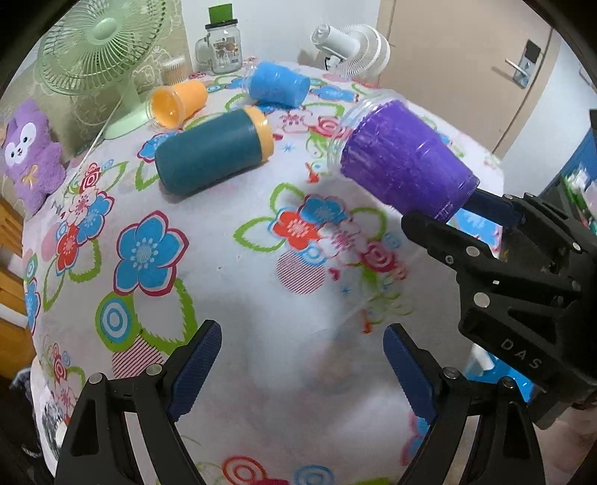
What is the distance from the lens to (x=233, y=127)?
17.4cm

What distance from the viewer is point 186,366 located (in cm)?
7.5

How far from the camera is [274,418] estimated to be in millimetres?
127

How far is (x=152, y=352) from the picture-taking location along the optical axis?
140mm

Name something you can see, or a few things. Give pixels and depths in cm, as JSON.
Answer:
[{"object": "flowered tablecloth", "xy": [224, 242], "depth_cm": 18.3}, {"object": "purple cup", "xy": [402, 157], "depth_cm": 10.4}, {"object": "blue cup", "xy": [277, 84], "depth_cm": 24.6}, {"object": "orange cup", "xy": [179, 101], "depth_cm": 21.9}]

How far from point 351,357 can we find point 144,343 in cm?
15.9

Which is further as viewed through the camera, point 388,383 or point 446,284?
point 446,284

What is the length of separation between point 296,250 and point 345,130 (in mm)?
99

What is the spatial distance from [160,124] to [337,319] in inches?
14.37

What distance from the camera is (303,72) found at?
0.369 m

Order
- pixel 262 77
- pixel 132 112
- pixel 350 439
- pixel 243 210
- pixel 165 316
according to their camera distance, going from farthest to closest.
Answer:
pixel 132 112 → pixel 262 77 → pixel 243 210 → pixel 165 316 → pixel 350 439

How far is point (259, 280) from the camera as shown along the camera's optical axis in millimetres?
169

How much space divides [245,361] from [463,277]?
13.9 cm

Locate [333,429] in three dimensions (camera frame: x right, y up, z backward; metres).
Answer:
(0.023, -0.115, -0.124)

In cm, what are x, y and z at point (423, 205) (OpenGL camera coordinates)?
(6.7, 3.0, -11.0)

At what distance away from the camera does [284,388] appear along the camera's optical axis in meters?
0.137

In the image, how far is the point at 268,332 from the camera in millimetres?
153

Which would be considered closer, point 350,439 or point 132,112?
point 350,439
